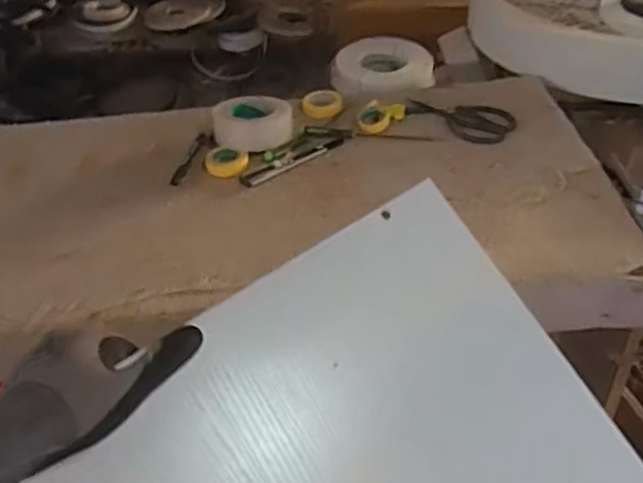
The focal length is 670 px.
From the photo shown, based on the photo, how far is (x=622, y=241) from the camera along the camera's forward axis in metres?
0.861

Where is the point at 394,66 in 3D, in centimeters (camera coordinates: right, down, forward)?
(29.7, -71.7, 272.9)

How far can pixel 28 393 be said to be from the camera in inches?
17.46

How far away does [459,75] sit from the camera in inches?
54.21

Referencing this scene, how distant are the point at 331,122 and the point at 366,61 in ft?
5.680

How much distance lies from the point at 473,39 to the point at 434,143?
46.5 centimetres

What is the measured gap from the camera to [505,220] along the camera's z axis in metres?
0.883

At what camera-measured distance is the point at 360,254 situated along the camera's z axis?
23.60 inches

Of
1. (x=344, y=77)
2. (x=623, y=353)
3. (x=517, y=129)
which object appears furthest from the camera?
(x=344, y=77)

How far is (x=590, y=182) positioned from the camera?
0.969 metres

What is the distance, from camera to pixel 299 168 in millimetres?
1019

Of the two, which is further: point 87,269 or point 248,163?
point 248,163

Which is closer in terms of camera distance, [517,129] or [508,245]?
[508,245]

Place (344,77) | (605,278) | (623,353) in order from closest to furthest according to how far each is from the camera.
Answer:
(605,278) → (623,353) → (344,77)

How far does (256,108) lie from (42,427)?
2.430 feet

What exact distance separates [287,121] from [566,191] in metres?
0.440

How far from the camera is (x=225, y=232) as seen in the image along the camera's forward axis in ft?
3.046

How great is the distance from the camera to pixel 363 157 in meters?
1.032

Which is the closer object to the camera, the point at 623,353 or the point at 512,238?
the point at 512,238

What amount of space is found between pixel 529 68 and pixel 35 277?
1.025m

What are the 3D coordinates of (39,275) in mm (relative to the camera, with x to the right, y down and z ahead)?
(-359, 43, 856)

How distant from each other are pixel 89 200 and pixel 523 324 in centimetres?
65.0

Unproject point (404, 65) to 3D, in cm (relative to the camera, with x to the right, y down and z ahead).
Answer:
(34.1, -72.1, 273.3)
